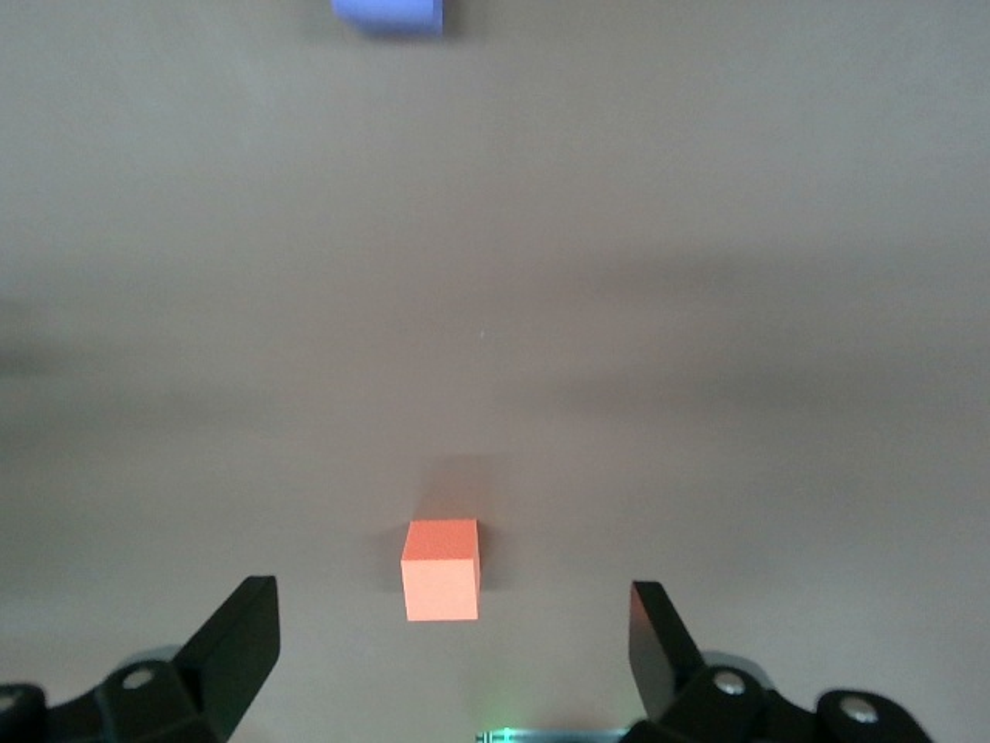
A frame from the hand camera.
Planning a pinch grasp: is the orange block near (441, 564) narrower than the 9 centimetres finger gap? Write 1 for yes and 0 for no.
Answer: 1
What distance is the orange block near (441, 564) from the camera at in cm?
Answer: approximately 49.0 centimetres
